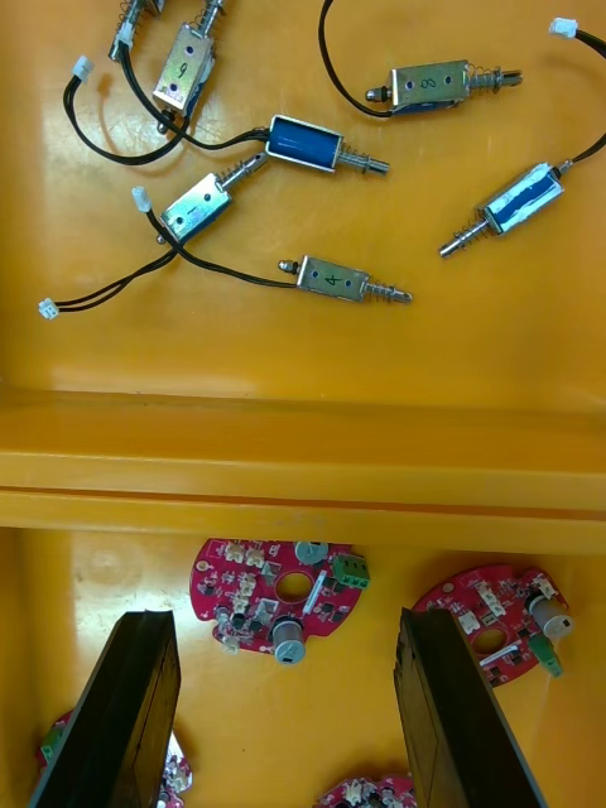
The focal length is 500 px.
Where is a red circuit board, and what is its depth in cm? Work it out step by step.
Position in the image: (249, 582)
Edges: (191, 594), (357, 601)
Size in the image = √((357 − 191)² + (601 − 594)²) = 166 px
Real size ≈ 8.8 cm
Depth = focal length × real size / size in the image = 500 × 8.8 / 166 = 26.5 cm
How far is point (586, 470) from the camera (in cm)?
18.6
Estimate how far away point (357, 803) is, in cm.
29.5
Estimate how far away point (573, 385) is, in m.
0.240
